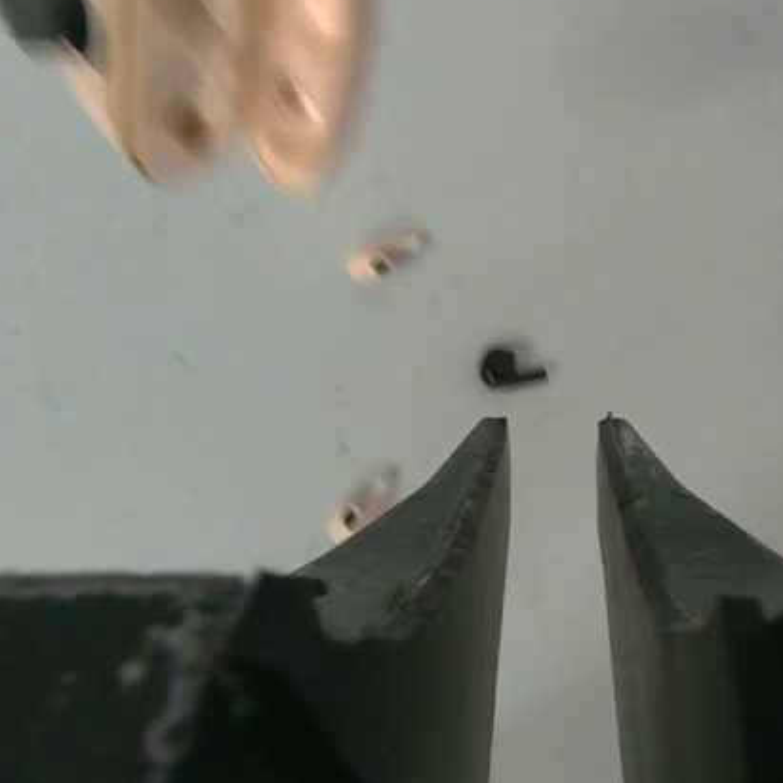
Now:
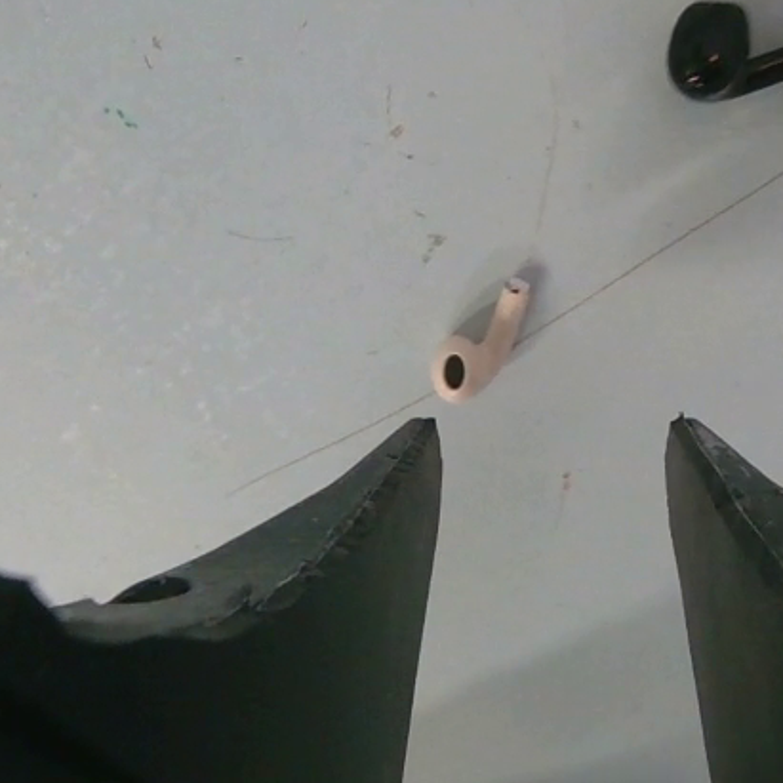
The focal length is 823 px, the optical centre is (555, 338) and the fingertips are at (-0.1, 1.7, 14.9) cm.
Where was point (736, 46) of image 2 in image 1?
[509, 365]
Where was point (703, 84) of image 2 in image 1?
[494, 380]
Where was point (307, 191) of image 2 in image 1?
[279, 413]
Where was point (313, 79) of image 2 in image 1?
[300, 356]
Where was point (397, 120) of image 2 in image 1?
[339, 382]
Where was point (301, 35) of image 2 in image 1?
[300, 334]
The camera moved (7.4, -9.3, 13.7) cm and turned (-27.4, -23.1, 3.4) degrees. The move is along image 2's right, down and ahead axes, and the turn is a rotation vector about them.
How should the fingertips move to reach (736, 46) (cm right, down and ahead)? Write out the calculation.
Same point in image 1: (509, 365)
Lens distortion: small
Without the rotation = (509, 365) rotated by (27.4, 23.1, -3.4) degrees = (863, -82)
Disparity in y = -82 - 46 = -128 px
Pixels from centre = -82 - 338 = -420 px
Depth = (focal length × move down - pixels from centre × move ahead) / disparity = (823 × (-9.3) - (-420) × 13.7) / (-128) = (-7653.9 - (-5754)) / (-128) = -1899.9 / (-128) = 14.8 cm
Right of the camera = (x - centre x) × depth / focal length = (736 - 555) × 14.8 / 823 = 3.3 cm
Down from the camera = (y - centre y) × depth / focal length = (46 - 338) × 14.8 / 823 = -5.3 cm
From the fingertips = (right, down, depth) - fingertips = (3.3, -5.3, 14.8) - (-0.1, 1.7, 14.9) = (3.4, -7.0, -0.1) cm
If I closed now, would that point be between the fingertips? no
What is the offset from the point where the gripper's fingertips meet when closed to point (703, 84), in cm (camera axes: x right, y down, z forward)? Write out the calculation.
Same point in image 1: (494, 380)
Lens distortion: small
Without the rotation = (494, 380) rotated by (27.4, 23.1, -3.4) degrees = (844, -60)
Disparity in y = -60 - 84 = -144 px
Pixels from centre = -60 - 338 = -398 px
Depth = (focal length × move down - pixels from centre × move ahead) / disparity = (823 × (-9.3) - (-398) × 13.7) / (-144) = (-7653.9 - (-5452.6)) / (-144) = -2201.3 / (-144) = 15.3 cm
Right of the camera = (x - centre x) × depth / focal length = (703 - 555) × 15.3 / 823 = 2.8 cm
Down from the camera = (y - centre y) × depth / focal length = (84 - 338) × 15.3 / 823 = -4.7 cm
From the fingertips = (right, down, depth) - fingertips = (2.8, -4.7, 15.3) - (-0.1, 1.7, 14.9) = (2.9, -6.4, 0.4) cm
If I closed now, would that point be between the fingertips? no
